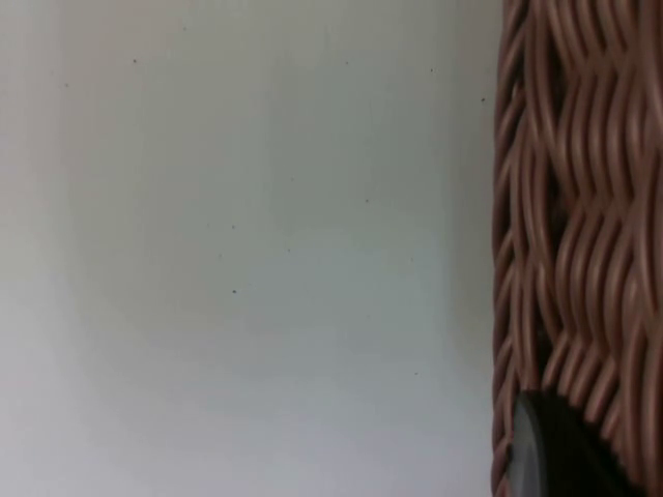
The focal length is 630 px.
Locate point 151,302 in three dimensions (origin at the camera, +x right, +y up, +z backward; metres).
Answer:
(-0.070, -0.016, -0.243)

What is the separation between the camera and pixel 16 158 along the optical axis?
21.8 cm

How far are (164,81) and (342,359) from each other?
13.5cm

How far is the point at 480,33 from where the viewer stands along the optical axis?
0.906 feet

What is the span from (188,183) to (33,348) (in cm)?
8.1

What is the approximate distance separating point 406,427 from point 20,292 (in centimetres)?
17.4

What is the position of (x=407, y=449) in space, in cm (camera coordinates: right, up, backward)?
(3.4, -8.9, -29.9)

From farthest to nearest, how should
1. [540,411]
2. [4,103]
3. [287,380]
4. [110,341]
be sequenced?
[287,380] > [110,341] > [4,103] > [540,411]

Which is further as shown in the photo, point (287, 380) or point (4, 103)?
point (287, 380)

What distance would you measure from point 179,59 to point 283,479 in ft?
0.58

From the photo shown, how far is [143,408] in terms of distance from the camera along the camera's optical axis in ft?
0.82

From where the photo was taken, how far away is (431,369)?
0.972 ft

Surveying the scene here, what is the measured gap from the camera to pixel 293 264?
262 mm

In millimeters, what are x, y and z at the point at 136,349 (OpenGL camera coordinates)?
(-76, -34, -244)

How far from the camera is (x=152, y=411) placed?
0.25 metres

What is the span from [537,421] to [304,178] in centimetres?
15.5

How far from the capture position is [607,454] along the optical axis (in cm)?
11.6

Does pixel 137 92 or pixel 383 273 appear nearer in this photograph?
pixel 137 92

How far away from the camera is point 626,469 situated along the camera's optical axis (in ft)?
0.36

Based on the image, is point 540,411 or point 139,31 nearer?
point 540,411

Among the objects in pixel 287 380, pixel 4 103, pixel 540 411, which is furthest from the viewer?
pixel 287 380

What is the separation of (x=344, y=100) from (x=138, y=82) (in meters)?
0.08

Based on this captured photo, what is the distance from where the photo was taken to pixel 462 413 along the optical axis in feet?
1.01
